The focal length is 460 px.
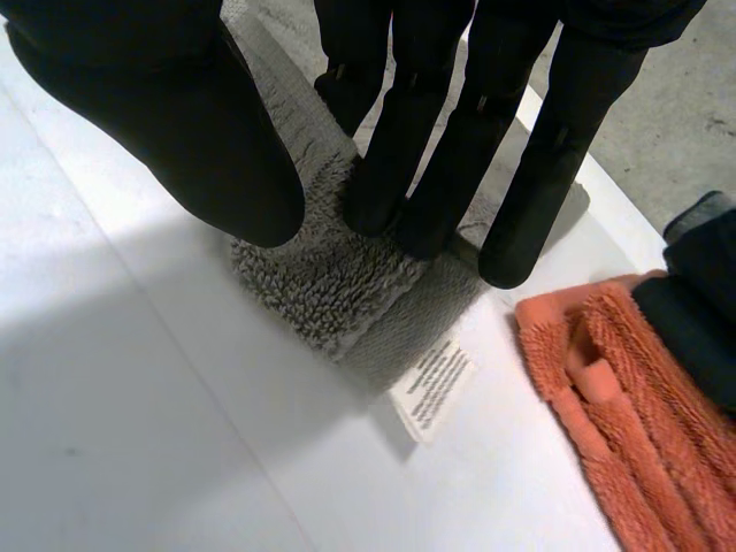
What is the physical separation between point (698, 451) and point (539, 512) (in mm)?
70

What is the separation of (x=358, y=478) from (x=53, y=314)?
9.3cm

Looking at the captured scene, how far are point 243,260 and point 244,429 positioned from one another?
1.99 inches

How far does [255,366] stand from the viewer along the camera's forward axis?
0.13 metres

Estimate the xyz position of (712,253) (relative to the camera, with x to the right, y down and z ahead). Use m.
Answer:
(0.137, -0.007, 0.176)

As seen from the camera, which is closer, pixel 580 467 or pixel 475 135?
pixel 475 135

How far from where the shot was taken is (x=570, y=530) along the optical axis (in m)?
0.17

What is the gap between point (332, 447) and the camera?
0.13 meters

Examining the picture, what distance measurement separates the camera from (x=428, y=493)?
0.475 feet

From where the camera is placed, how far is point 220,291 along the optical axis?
5.42 inches

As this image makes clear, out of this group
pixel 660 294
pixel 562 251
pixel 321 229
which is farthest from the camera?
pixel 562 251

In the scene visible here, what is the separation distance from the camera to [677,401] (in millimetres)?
181

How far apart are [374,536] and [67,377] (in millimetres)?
91

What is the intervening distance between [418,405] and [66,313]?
0.367ft

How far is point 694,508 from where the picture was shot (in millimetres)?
173

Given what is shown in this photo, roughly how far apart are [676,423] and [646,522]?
41mm

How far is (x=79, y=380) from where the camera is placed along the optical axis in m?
0.11

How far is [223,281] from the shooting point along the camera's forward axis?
0.459 ft

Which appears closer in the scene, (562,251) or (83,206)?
(83,206)

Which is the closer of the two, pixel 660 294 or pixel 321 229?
pixel 321 229

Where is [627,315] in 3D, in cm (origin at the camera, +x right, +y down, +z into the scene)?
(11.4, 1.9, 19.5)

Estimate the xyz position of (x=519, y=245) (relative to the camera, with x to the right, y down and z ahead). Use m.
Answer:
(0.040, -0.007, 0.116)

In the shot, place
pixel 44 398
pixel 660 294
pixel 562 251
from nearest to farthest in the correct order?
pixel 44 398 → pixel 660 294 → pixel 562 251
